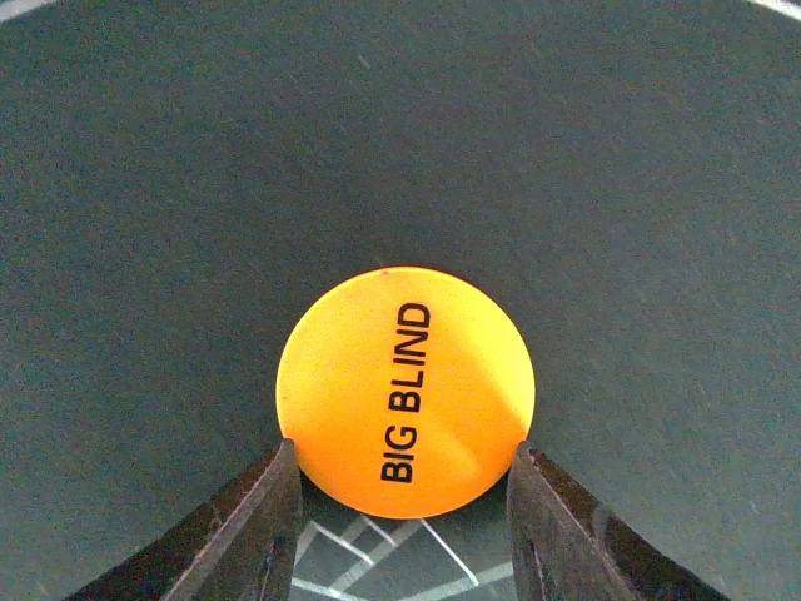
the orange disc est. width (cm) ... 4.7
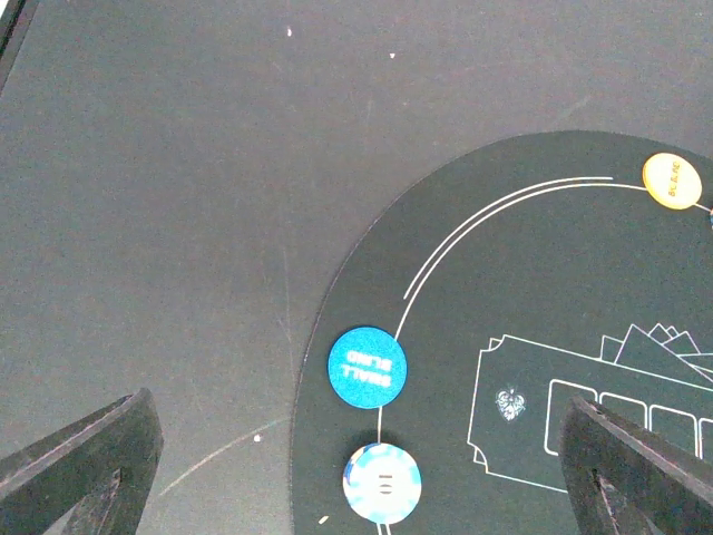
the blue disc near (368, 367) est. width (cm) ... 4.8
